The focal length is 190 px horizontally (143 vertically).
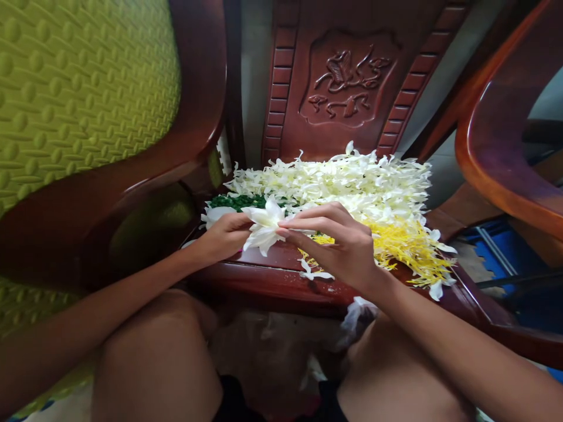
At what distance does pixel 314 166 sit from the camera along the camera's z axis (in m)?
0.550

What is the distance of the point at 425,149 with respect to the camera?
58.6 centimetres

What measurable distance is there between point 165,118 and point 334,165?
1.535ft

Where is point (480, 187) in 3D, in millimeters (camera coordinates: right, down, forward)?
(405, -63, 399)

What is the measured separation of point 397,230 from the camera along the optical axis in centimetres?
42.7

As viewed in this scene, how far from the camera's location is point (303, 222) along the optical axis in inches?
7.06

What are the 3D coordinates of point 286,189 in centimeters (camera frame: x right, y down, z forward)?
(1.5, -8.9, 57.3)

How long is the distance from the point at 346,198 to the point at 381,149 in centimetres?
22.3

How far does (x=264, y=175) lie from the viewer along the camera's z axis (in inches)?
22.12

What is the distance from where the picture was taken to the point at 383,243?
407mm

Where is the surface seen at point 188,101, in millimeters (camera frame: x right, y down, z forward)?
(-240, -371, 458)

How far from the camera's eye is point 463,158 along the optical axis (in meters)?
0.448

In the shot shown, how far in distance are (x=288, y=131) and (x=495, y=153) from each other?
48.7 cm

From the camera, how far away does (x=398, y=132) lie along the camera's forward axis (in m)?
0.532

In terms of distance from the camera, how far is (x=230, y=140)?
0.606m
